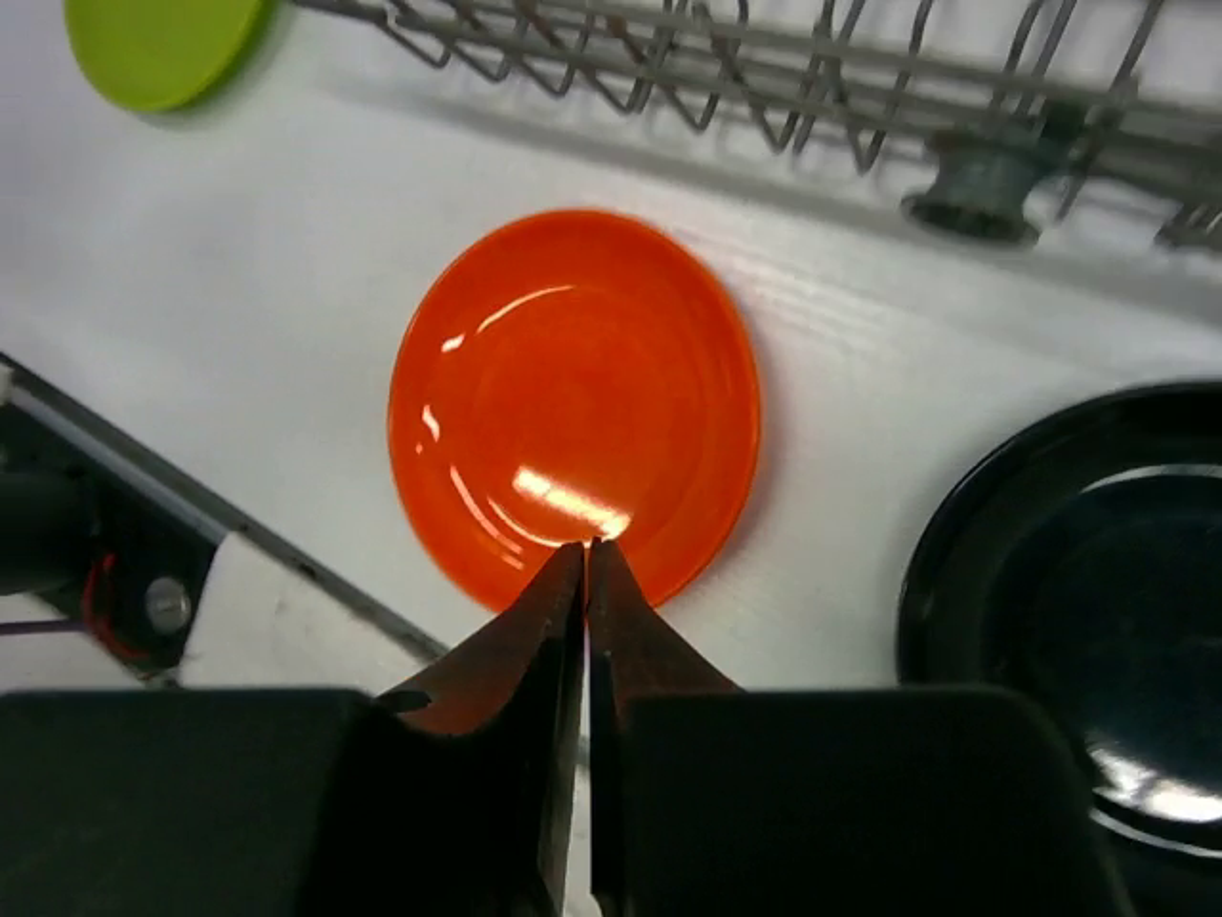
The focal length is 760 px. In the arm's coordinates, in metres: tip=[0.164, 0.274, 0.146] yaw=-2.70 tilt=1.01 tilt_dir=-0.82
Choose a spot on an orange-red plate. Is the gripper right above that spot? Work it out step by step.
Orange-red plate: pixel (575, 386)
Going straight down, the gripper lands at: (757, 539)
Error right in the picture ~ -0.065 m
Error up in the picture ~ 0.056 m
Picture right, in the arm's axes = (cos(yaw), sin(yaw)) = (cos(-2.70), sin(-2.70)) = (-0.904, -0.427)
Picture up, in the arm's axes = (-sin(yaw), cos(yaw)) = (0.427, -0.904)
Move = error right * picture right + error up * picture up = -0.065 * (-0.904, -0.427) + 0.056 * (0.427, -0.904) = (0.083, -0.023) m
Goal = tip + move = (0.164, 0.274) + (0.083, -0.023) = (0.247, 0.251) m
Length of the move = sqrt(0.083**2 + (-0.023)**2) = 0.086 m
Lined up (within 0.02 m)? 0.086 >= 0.02, so no
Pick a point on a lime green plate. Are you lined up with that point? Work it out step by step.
Lime green plate: pixel (149, 56)
Going straight down, the gripper lands at: (757, 539)
Error right in the picture ~ -0.300 m
Error up in the picture ~ 0.243 m
Picture right, in the arm's axes = (cos(yaw), sin(yaw)) = (cos(-2.70), sin(-2.70)) = (-0.904, -0.427)
Picture up, in the arm's axes = (-sin(yaw), cos(yaw)) = (0.427, -0.904)
Move = error right * picture right + error up * picture up = -0.300 * (-0.904, -0.427) + 0.243 * (0.427, -0.904) = (0.375, -0.092) m
Goal = tip + move = (0.164, 0.274) + (0.375, -0.092) = (0.539, 0.182) m
Length of the move = sqrt(0.375**2 + (-0.092)**2) = 0.386 m
Lined up (within 0.02 m)? 0.386 >= 0.02, so no
